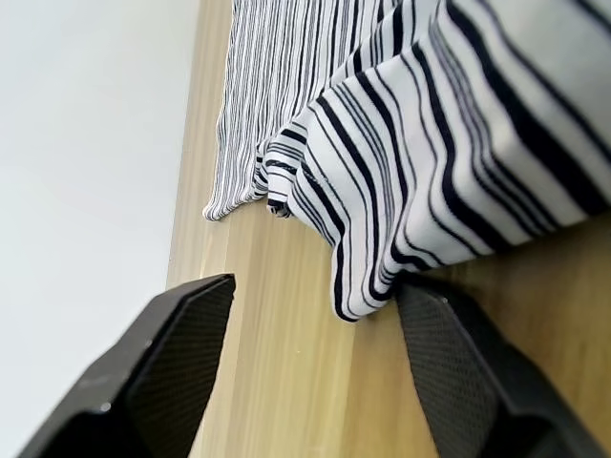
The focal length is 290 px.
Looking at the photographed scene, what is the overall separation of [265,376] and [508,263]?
159 millimetres

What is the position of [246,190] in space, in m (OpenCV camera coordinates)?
(-0.052, -0.047, 0.232)

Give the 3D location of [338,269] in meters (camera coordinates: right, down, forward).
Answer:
(0.010, 0.008, 0.110)

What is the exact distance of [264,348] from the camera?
0.192 m

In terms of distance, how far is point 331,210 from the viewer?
108 mm

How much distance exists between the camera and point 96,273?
575 mm

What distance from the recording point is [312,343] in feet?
0.475

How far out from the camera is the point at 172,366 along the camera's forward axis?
6.2 centimetres

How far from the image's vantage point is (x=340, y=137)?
98mm

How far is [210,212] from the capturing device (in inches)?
13.41

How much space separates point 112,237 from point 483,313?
681mm

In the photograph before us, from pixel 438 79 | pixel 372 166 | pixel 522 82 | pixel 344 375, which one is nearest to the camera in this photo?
pixel 522 82

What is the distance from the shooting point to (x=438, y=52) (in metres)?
0.070

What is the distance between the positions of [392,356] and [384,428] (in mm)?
26

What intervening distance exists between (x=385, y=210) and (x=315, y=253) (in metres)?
0.063

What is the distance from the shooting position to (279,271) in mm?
181

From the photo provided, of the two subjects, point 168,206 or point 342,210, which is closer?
point 342,210

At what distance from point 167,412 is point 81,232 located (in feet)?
2.144

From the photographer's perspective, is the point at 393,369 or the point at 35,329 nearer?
the point at 393,369

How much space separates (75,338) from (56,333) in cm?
3.2

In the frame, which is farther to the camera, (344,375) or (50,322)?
(50,322)

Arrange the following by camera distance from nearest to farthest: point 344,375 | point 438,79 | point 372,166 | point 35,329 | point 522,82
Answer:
point 522,82
point 438,79
point 372,166
point 344,375
point 35,329

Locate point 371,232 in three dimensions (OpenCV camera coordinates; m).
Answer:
(0.020, -0.006, 0.096)
